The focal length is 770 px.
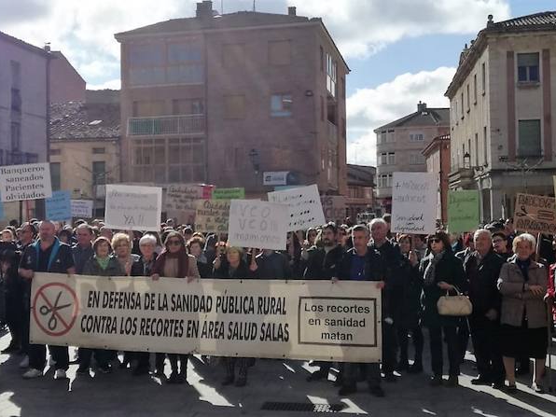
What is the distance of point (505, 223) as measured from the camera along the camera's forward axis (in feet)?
47.8

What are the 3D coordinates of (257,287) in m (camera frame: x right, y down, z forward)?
(-0.23, 0.88, 8.55)

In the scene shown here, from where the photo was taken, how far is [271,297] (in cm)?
851

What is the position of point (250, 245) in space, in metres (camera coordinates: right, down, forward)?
(-0.32, 0.44, 9.06)

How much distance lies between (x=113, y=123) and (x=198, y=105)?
1107cm

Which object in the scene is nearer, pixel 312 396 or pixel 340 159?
pixel 312 396

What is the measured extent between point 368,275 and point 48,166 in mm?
6058

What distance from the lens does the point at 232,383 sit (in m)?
8.92

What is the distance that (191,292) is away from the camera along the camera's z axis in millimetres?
8679

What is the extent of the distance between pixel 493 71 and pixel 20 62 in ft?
74.0

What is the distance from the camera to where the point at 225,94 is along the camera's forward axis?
142 ft

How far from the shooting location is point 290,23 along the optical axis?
42874 mm

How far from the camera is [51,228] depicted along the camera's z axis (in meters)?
9.37

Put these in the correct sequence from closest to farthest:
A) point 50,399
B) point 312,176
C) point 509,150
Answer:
point 50,399
point 509,150
point 312,176

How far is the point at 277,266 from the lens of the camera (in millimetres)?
9429

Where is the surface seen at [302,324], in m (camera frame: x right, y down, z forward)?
(0.27, 1.25, 8.39)

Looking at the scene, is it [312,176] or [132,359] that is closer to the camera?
[132,359]

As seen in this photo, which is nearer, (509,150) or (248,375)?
(248,375)

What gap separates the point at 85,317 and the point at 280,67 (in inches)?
1393

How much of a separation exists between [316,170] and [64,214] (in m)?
28.7

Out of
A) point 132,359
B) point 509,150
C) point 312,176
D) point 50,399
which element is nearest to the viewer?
point 50,399

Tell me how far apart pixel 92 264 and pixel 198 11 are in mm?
39477

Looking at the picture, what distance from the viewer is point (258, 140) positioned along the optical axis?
43.3 m
